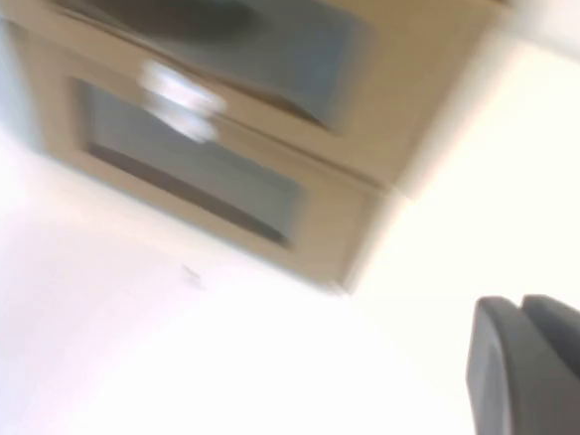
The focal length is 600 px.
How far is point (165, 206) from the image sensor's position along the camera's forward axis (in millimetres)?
488

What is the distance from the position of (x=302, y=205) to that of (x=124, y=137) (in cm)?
14.8

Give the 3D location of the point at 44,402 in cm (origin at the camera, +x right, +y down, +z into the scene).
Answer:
(-16.7, 12.6, 40.6)

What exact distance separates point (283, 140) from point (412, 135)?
0.264 ft

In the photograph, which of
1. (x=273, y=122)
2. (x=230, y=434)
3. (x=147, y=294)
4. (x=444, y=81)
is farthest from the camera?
(x=147, y=294)

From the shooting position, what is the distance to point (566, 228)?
1.702ft

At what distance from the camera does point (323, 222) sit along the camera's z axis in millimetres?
401

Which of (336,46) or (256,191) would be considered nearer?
(336,46)

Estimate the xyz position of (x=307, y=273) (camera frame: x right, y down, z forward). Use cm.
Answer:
(1.4, 4.4, 46.5)

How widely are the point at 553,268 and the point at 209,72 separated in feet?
1.082

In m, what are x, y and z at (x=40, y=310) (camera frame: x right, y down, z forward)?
(-0.184, 0.069, 0.442)

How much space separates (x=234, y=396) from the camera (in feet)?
1.370

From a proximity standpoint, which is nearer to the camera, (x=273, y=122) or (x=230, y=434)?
(x=273, y=122)

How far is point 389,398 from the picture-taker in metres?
0.425

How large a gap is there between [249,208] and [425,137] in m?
0.168

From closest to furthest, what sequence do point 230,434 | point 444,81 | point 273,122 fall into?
point 444,81
point 273,122
point 230,434

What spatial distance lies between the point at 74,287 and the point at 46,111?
0.454 feet

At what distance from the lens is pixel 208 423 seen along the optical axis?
406mm

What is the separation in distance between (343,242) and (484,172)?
0.665 ft

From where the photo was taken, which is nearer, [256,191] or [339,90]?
[339,90]

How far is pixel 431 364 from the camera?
0.442 metres

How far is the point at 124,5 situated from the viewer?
33.6 centimetres

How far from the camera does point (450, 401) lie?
427 millimetres
